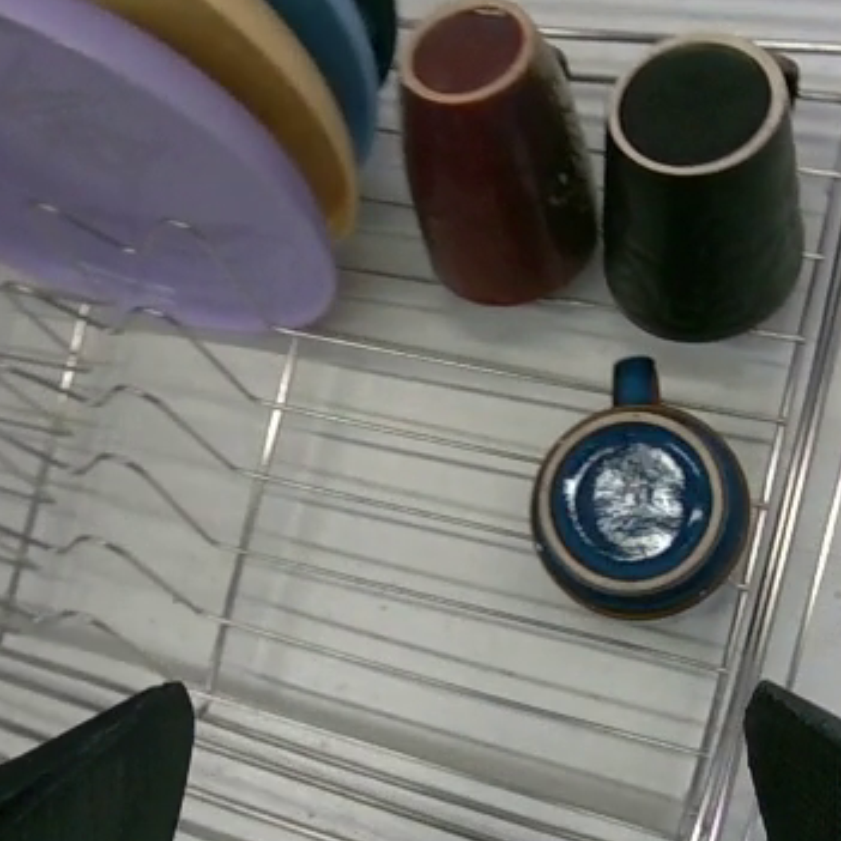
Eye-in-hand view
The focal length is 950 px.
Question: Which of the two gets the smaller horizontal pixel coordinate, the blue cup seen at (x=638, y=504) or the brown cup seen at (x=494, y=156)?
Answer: the brown cup

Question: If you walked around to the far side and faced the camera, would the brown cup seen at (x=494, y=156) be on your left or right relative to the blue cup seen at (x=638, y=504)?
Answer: right

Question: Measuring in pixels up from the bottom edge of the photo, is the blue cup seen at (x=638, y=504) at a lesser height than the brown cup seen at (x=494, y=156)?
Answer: yes

